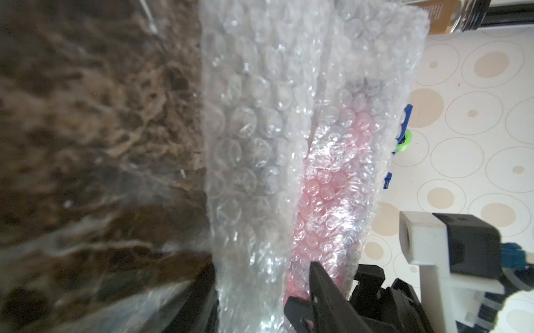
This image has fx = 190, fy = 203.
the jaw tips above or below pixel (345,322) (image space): above
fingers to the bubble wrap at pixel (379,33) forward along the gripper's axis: 64 mm
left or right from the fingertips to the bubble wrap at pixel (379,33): right
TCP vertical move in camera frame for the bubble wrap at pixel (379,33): up
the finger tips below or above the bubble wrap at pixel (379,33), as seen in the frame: below
